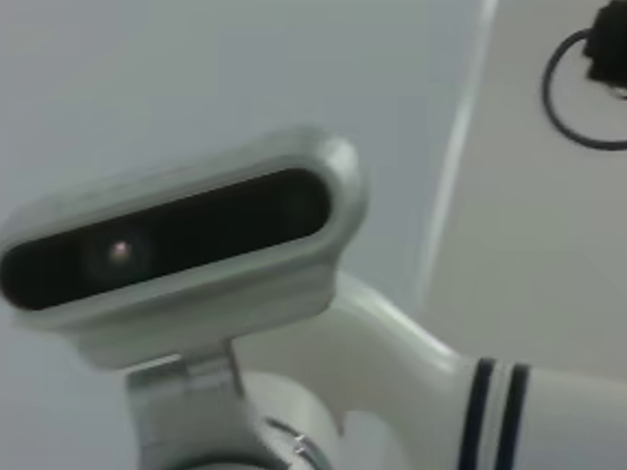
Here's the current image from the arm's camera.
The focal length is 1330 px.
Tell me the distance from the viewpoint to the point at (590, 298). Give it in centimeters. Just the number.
186.2
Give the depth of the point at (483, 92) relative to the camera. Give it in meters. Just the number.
1.955
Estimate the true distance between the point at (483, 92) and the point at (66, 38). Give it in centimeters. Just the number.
116.4
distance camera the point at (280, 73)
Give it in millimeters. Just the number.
862
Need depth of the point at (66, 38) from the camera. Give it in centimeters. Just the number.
86.8
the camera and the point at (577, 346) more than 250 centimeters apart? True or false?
False.
